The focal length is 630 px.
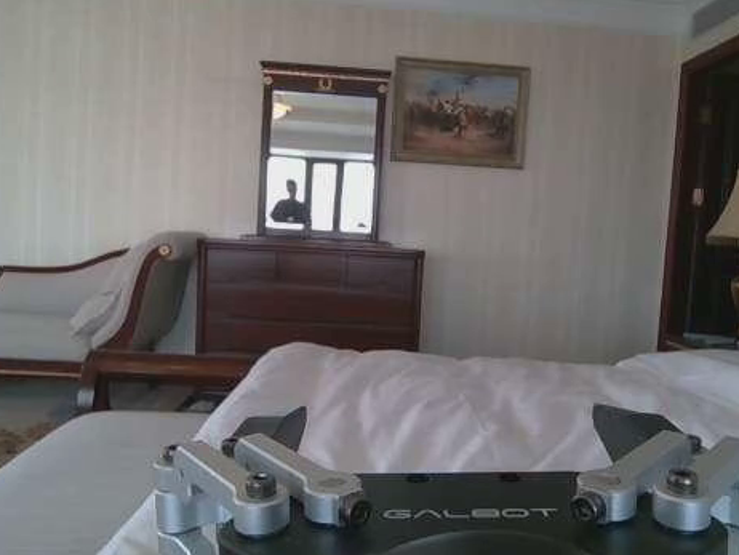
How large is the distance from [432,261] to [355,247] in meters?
0.687

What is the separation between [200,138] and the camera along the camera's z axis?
12.216 feet

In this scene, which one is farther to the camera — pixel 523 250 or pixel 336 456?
pixel 523 250

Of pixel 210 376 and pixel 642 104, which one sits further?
pixel 642 104

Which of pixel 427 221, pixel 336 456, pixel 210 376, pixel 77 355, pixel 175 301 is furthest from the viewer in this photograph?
pixel 427 221

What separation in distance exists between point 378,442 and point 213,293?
7.859 feet

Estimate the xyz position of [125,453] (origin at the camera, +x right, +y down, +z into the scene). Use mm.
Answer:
(-530, 384, 1418)

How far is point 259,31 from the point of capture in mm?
3682

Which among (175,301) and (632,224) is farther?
(632,224)

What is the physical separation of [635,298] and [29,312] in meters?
3.550

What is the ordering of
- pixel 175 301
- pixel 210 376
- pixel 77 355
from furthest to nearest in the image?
pixel 175 301 → pixel 77 355 → pixel 210 376

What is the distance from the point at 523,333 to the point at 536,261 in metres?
0.453

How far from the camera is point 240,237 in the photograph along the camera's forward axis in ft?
11.683

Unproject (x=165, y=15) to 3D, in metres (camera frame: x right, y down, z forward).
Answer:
(-1.155, -1.494, 3.664)

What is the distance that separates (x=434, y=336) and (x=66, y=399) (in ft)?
6.650

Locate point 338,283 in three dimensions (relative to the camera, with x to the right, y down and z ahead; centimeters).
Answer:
(-15.7, 3.3, 331.0)

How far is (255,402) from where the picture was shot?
1.187m

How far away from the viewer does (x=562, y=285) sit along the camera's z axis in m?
3.847

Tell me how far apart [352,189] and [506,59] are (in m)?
1.210

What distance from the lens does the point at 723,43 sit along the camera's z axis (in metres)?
3.255

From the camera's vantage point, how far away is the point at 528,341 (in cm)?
386.9

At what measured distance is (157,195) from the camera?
374.3 cm

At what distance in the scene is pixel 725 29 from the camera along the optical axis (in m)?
3.270
